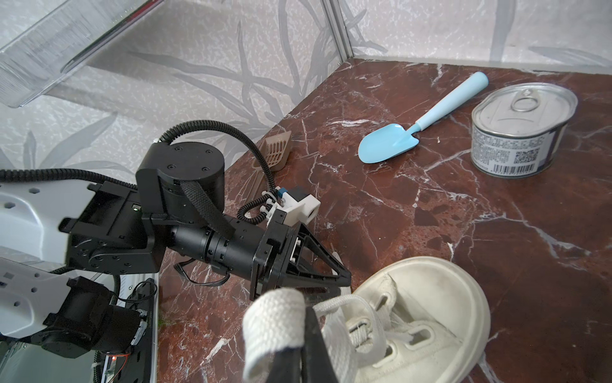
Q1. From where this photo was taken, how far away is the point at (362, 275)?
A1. It's about 26.7 cm away.

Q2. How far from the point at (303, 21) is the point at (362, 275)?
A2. Around 62.7 cm, point to point.

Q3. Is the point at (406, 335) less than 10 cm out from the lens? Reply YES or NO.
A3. NO

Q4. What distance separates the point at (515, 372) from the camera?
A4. Approximately 17.0 cm.

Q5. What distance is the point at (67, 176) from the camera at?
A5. The camera is 18.6 cm from the point at (67, 176).

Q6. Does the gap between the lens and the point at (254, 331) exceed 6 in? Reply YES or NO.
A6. NO

